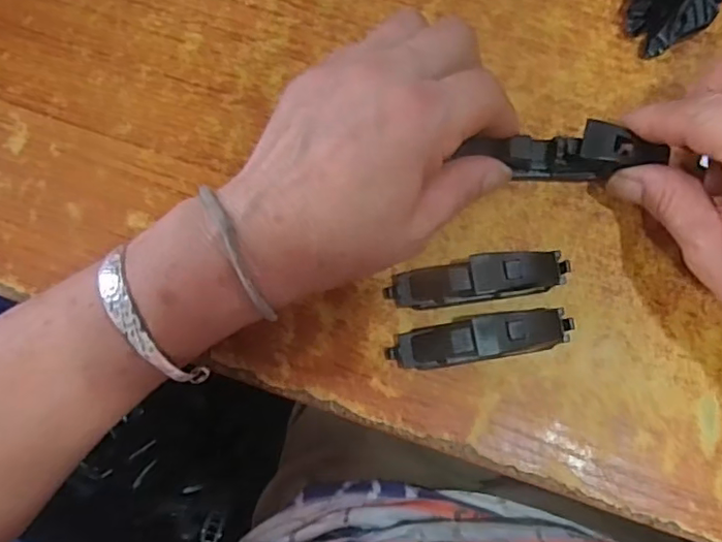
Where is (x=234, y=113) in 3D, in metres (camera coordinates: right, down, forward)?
(-0.060, -0.077, 0.310)

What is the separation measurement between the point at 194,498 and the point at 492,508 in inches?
14.77

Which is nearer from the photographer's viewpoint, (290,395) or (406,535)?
(290,395)

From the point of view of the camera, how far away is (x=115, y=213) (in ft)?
1.000

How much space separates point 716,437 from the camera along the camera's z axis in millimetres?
260

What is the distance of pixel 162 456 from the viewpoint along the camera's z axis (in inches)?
25.07

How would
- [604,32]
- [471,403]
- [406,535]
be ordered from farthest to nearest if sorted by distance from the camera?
[406,535], [604,32], [471,403]

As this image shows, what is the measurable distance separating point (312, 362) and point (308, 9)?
0.179 meters

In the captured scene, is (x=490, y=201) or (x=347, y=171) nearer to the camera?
(x=347, y=171)

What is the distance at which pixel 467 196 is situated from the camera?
0.267 meters

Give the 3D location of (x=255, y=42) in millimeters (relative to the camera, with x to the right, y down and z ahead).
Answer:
(-51, -114, 317)

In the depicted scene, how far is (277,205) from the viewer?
0.759 ft

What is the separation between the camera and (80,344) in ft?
0.754

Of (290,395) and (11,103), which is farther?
(11,103)

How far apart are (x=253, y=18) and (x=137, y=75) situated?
0.065 m

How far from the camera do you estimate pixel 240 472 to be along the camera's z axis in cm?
67.0

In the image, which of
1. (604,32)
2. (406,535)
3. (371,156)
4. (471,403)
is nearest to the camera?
(371,156)

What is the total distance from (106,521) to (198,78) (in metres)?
0.483

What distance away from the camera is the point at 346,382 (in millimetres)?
279

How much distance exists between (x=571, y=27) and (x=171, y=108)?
0.204m

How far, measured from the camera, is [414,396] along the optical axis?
27.6 centimetres

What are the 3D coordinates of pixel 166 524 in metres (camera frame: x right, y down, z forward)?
(-0.198, 0.264, 0.628)

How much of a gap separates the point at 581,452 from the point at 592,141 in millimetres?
140
